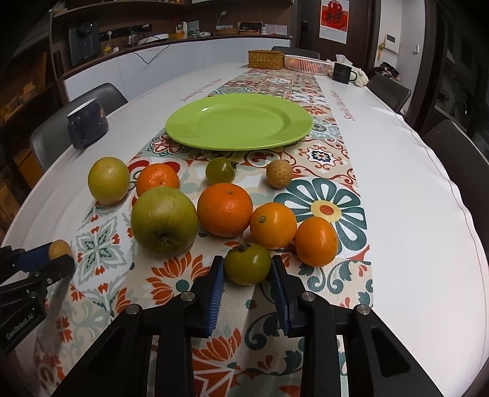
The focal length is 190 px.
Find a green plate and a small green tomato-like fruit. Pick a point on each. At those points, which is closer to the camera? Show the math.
Green plate: pixel (238, 122), depth ≈ 26.3 cm
Small green tomato-like fruit: pixel (248, 266), depth ≈ 10.3 cm
Compare the depths: 10.3 < 26.3
Answer: small green tomato-like fruit
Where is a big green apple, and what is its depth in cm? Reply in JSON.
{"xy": [164, 220], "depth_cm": 10.5}
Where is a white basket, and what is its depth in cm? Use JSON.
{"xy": [307, 64], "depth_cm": 66.5}
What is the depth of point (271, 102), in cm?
29.9
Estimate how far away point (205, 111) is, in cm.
29.0
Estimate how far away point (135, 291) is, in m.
0.113
